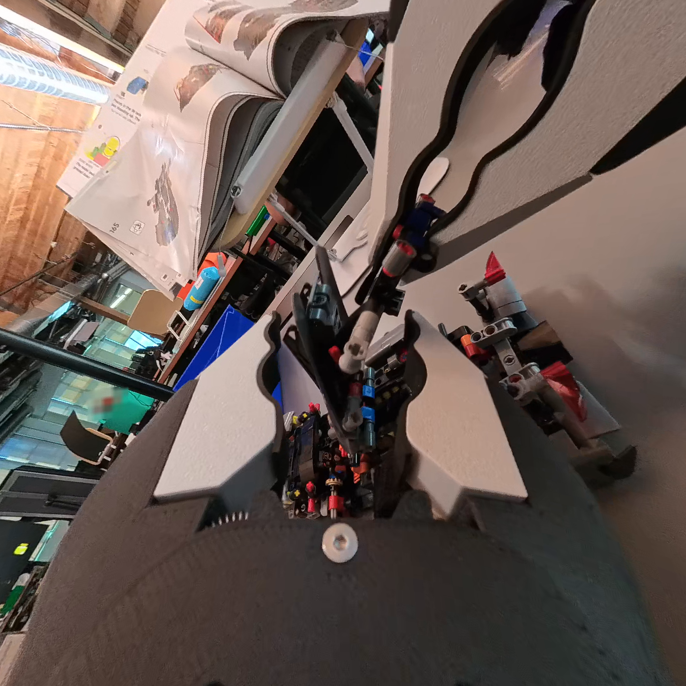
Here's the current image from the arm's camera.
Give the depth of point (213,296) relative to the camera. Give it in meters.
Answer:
Roughly 1.750 m.
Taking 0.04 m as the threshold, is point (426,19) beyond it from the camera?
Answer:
Yes
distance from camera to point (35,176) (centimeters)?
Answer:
Maybe 432.0 cm.
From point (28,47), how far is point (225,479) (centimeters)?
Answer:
473.2 cm
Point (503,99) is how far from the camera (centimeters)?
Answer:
The camera is 32.3 cm from point (503,99).
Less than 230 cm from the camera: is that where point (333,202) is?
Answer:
Yes
